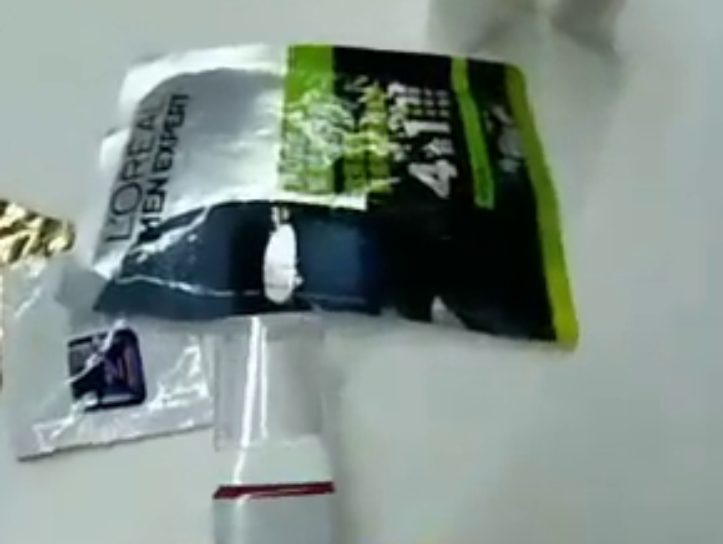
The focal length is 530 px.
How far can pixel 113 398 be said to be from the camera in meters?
0.131

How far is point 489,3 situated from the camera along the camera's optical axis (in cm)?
19.0

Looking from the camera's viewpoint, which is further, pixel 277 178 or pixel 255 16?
pixel 255 16

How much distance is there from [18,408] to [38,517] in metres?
0.033

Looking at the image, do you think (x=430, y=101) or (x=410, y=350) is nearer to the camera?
(x=410, y=350)

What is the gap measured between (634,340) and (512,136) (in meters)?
0.084

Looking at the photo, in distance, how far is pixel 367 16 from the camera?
0.215 meters

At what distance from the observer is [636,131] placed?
0.206 metres

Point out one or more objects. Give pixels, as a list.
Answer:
- small clear sachet [108, 380]

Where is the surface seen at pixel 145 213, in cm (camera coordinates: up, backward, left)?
(2.0, -15.5, 6.7)

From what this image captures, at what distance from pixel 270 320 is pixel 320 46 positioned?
0.409 feet

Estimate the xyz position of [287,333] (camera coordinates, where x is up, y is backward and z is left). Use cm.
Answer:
(-1.5, -12.8, 1.8)

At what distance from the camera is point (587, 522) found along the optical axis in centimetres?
13.4

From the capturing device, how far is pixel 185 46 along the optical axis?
0.197 metres

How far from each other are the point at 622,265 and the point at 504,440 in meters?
0.079

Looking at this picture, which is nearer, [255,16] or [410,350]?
[410,350]

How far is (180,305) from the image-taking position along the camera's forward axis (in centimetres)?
14.3

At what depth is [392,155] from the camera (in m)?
0.175
